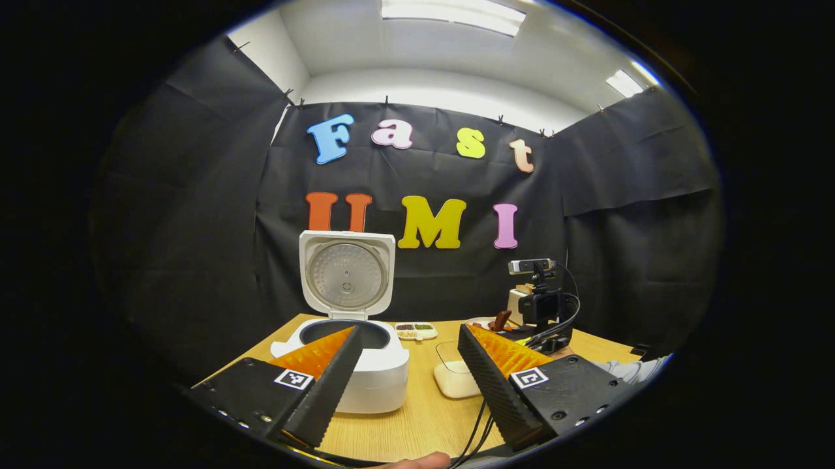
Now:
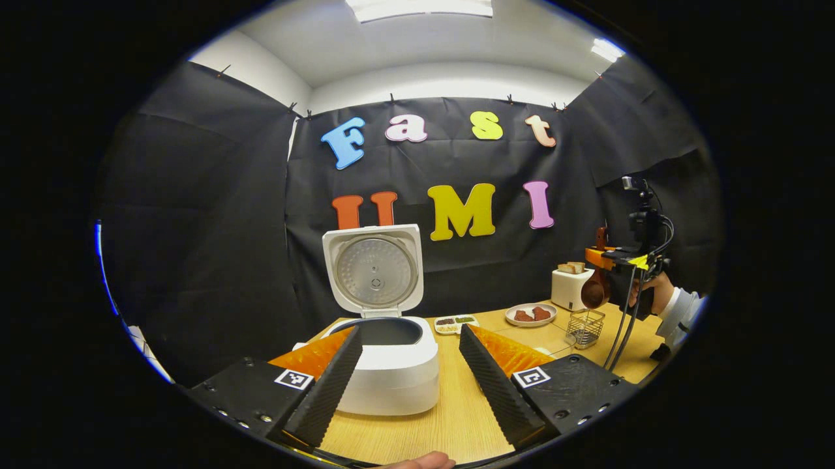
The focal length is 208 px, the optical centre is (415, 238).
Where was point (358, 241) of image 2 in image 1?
[335, 245]
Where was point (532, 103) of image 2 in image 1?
[521, 126]
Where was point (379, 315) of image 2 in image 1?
[346, 317]
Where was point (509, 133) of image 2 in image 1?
[491, 154]
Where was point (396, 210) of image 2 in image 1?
[368, 214]
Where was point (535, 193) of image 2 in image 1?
[504, 214]
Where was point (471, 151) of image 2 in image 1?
[451, 166]
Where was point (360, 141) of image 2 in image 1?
[345, 138]
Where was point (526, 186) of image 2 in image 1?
[496, 207]
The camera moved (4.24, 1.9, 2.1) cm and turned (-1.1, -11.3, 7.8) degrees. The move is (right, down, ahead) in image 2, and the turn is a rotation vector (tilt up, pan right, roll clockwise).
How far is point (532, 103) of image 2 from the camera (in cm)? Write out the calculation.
In image 1: (521, 126)
Lens distortion: too large to triangulate
Estimated depth ≈ 102.7 cm
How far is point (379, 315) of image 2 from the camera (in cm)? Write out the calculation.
In image 1: (346, 317)
Lens distortion: too large to triangulate
Estimated depth ≈ 49.0 cm
